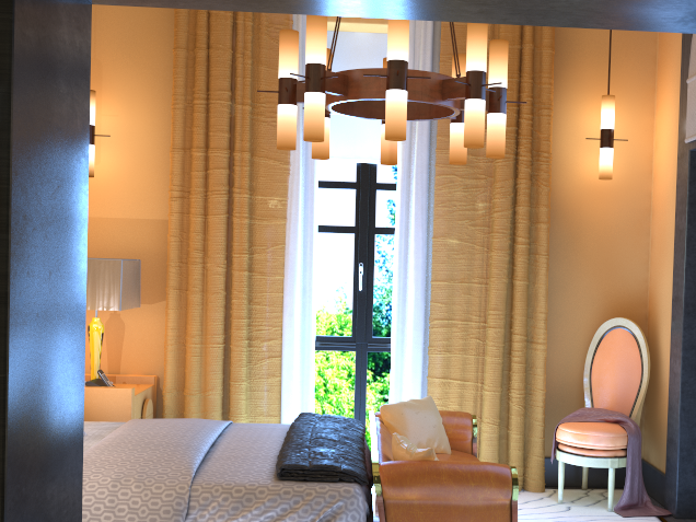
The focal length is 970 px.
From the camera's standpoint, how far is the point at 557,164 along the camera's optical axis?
250 inches

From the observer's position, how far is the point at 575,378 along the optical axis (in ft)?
20.8

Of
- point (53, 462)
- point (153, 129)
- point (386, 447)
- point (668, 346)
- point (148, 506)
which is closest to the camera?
point (53, 462)

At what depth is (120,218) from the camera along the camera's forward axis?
638 cm

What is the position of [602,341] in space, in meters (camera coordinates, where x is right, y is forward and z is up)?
(1.66, 6.21, -0.53)

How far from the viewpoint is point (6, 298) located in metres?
2.11

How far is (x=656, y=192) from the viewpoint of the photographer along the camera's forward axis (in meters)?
6.26

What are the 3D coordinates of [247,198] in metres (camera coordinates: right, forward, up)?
(-0.62, 6.17, 0.39)

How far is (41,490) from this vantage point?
2.34 metres

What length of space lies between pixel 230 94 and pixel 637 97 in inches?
104

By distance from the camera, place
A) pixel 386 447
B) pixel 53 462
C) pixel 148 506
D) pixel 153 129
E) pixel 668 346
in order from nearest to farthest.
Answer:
pixel 53 462, pixel 148 506, pixel 386 447, pixel 668 346, pixel 153 129

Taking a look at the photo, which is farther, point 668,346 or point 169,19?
point 169,19

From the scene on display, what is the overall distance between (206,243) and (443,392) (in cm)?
178

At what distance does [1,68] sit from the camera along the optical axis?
2115 mm

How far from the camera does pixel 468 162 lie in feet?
20.3

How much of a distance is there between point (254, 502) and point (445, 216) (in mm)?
2792

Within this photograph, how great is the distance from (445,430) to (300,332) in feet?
4.25

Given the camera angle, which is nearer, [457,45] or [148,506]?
[148,506]

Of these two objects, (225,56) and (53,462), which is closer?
(53,462)

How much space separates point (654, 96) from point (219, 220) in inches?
116

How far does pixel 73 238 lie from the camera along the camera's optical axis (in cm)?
257

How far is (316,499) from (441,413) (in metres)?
1.71

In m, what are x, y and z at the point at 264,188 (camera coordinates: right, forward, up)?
(-0.52, 6.21, 0.45)
